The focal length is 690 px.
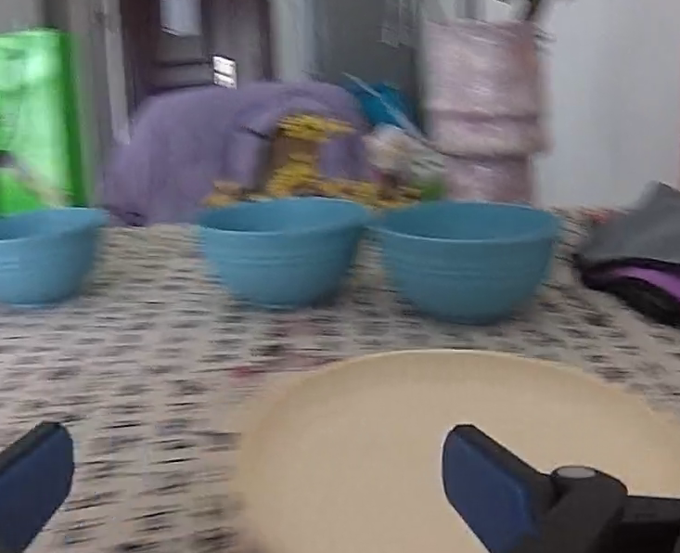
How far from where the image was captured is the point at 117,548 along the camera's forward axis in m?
0.257

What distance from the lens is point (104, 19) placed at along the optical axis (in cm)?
451.7

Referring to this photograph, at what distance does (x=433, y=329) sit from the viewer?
19.35 inches

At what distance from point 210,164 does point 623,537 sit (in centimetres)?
136.1

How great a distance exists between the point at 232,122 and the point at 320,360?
1.041m

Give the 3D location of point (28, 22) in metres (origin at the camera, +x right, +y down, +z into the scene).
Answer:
(-1.600, -1.337, 3.173)

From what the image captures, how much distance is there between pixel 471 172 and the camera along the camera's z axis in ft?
2.432

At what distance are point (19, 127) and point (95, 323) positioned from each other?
33.7cm

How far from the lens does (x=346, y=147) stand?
1353 millimetres

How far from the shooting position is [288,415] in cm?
30.4

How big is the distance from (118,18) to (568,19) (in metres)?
4.133

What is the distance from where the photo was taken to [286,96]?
138.8cm

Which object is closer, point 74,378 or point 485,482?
point 485,482

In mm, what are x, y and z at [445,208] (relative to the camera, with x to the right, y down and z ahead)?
(89, -57, 574)

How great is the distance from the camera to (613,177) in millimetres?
1205

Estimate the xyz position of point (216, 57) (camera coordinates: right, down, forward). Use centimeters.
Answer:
(-87.7, -160.2, 480.8)

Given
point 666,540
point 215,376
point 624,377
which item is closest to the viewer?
point 666,540

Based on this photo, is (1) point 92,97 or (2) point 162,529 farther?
(1) point 92,97

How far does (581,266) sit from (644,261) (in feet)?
0.243

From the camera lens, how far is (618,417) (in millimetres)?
305

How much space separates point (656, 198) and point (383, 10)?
9.130ft

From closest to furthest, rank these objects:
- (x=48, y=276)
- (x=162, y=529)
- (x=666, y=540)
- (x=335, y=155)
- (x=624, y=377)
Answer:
1. (x=666, y=540)
2. (x=162, y=529)
3. (x=624, y=377)
4. (x=48, y=276)
5. (x=335, y=155)
